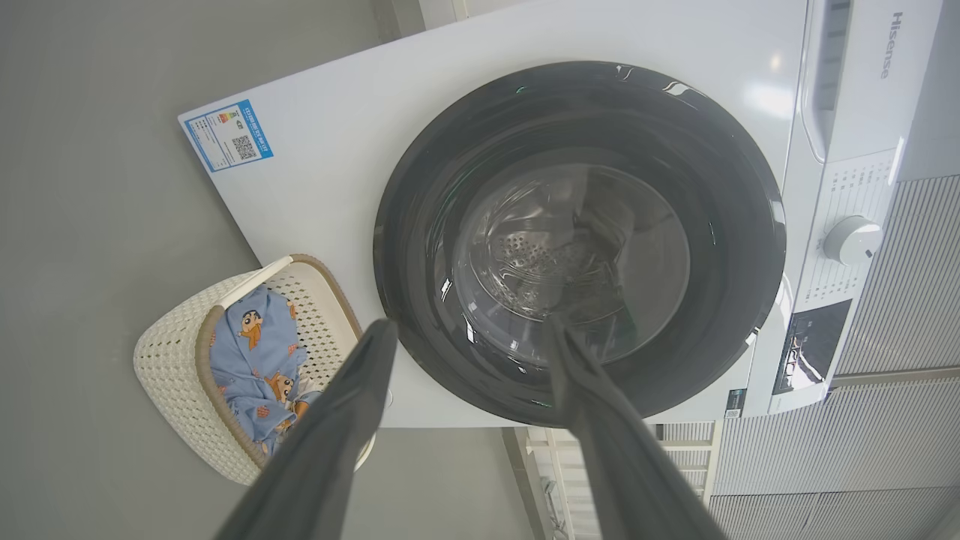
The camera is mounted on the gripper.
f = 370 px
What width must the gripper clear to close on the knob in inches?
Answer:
2.1 inches.
